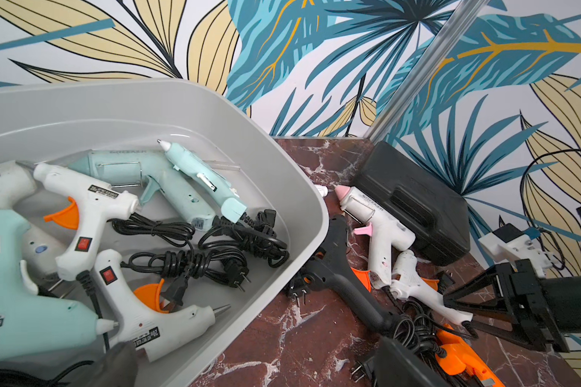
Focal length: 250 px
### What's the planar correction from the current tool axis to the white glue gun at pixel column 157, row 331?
left: 9.4 cm, then down: 11.9 cm

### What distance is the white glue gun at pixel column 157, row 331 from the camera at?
24.0 cm

